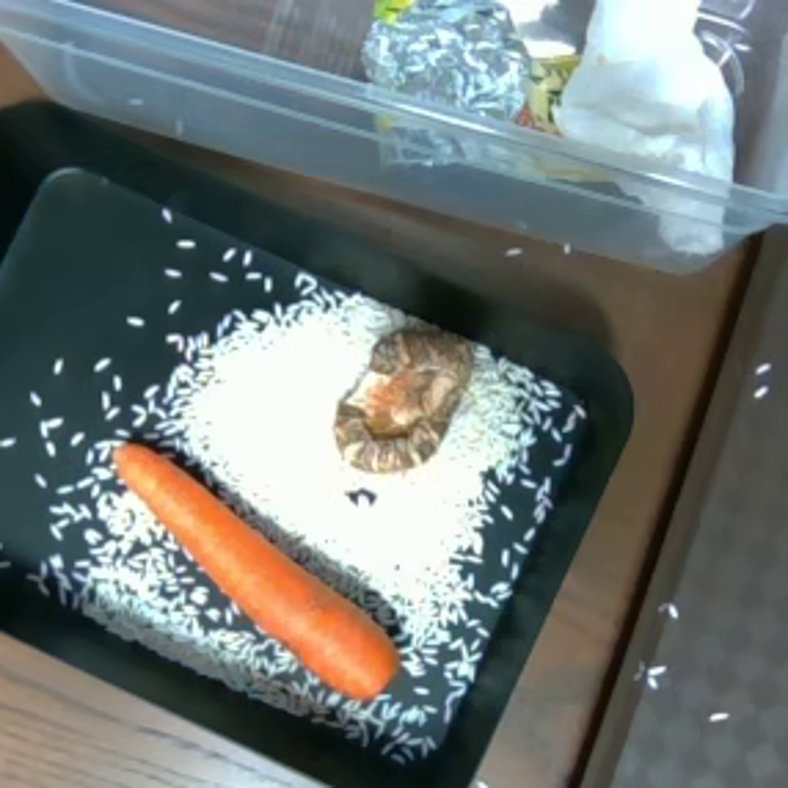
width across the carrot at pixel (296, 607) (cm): 2.5
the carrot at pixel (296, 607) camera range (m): 0.338
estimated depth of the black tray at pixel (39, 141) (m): 0.363
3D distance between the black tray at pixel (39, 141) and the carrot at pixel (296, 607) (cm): 21.7
